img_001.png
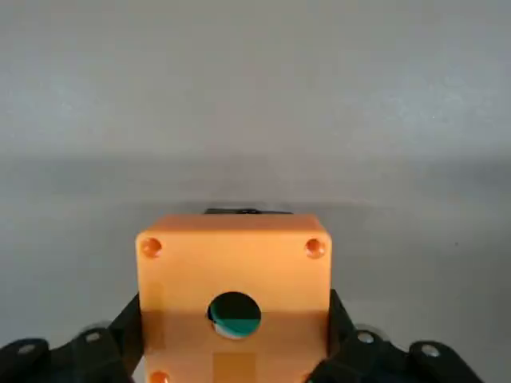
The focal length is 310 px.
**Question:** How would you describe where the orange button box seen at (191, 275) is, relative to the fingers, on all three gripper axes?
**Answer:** 0.7in to the left, then 0.9in up, then 1.3in back

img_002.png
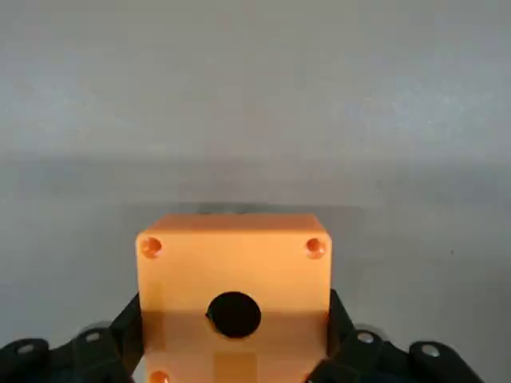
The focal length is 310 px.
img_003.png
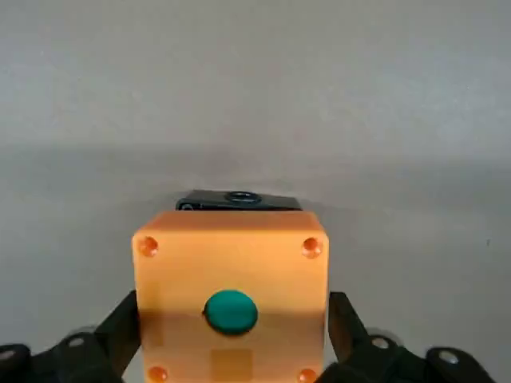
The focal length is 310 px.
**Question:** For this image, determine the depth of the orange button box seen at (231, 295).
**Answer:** 4.8in

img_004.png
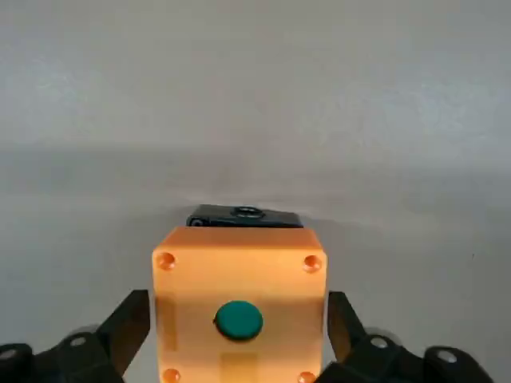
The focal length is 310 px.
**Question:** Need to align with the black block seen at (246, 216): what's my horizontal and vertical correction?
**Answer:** 0.0in to the right, then 1.3in up

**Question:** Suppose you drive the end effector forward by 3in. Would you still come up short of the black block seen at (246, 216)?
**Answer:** no

